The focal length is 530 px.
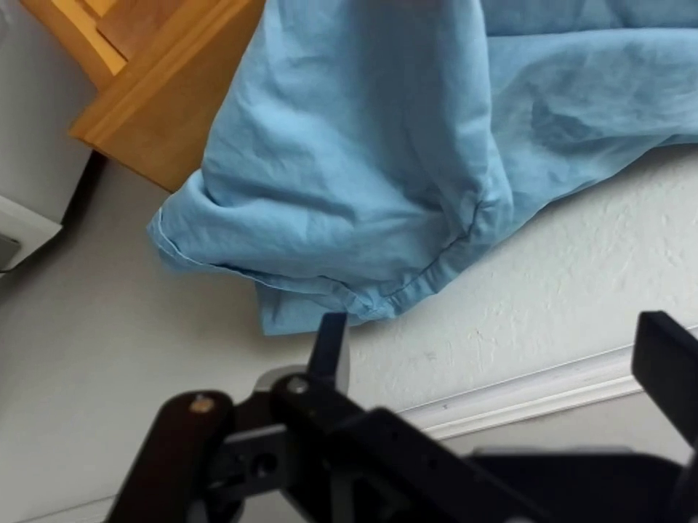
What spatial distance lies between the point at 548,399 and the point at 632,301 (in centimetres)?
8.1

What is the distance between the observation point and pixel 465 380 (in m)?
0.375

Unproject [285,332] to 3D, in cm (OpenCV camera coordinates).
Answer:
(-5.0, 5.6, 42.7)

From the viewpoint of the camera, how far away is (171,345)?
2.301ft

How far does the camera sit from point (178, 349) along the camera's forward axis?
0.685 metres

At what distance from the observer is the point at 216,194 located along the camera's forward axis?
0.316 m

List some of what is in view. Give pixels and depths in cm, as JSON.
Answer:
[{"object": "blue cloth", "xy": [363, 160], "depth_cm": 29.6}, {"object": "wooden table", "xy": [167, 123], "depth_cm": 32.5}]

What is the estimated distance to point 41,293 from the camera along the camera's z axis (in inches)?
48.35

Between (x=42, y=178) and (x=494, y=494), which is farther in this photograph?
(x=42, y=178)

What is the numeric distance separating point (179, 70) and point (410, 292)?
20.1 cm

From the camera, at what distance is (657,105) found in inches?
10.67

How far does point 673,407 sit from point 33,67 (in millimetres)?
1440

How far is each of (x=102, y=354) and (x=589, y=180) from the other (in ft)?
2.483

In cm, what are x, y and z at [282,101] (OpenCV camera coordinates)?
(-3.3, -8.1, 27.5)

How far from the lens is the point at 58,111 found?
1.249 m

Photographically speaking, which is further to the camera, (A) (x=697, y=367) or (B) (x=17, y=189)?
(B) (x=17, y=189)

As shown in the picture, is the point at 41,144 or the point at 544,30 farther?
the point at 41,144

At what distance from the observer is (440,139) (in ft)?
0.803
